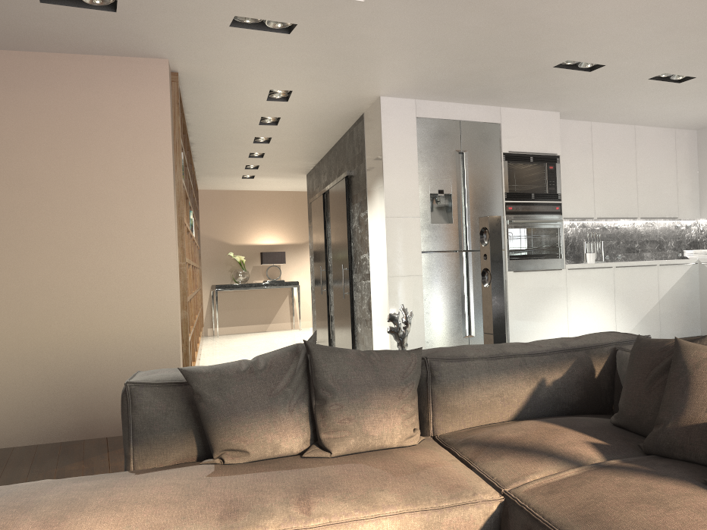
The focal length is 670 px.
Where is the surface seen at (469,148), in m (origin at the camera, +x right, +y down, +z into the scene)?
(1.06, -1.06, 5.99)

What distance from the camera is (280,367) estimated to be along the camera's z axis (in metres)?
2.32

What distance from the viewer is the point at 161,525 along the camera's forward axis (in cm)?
176

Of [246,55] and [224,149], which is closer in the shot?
[246,55]

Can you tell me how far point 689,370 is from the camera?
1936 millimetres

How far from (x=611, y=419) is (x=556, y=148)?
4478 millimetres

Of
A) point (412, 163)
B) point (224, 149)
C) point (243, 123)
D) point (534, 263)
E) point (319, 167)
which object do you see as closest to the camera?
point (412, 163)

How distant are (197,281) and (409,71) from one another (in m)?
5.44

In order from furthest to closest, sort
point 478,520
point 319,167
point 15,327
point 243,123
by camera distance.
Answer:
point 319,167, point 243,123, point 15,327, point 478,520

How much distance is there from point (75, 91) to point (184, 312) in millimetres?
1625

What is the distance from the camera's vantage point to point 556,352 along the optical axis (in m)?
2.68

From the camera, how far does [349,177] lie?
710 cm

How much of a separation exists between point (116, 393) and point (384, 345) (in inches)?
87.3

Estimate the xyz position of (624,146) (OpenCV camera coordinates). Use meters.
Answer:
(2.94, -1.29, 6.96)

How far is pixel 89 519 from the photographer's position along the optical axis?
1.81 metres

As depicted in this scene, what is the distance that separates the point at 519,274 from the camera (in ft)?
20.2

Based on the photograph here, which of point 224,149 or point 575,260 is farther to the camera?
point 224,149

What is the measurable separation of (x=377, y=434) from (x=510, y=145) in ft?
14.7

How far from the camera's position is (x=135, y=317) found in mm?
4626

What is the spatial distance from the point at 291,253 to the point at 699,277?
23.8 ft

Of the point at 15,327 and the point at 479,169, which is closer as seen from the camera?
the point at 15,327

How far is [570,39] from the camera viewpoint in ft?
14.1

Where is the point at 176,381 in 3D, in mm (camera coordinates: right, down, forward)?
(-613, 408, 2420)
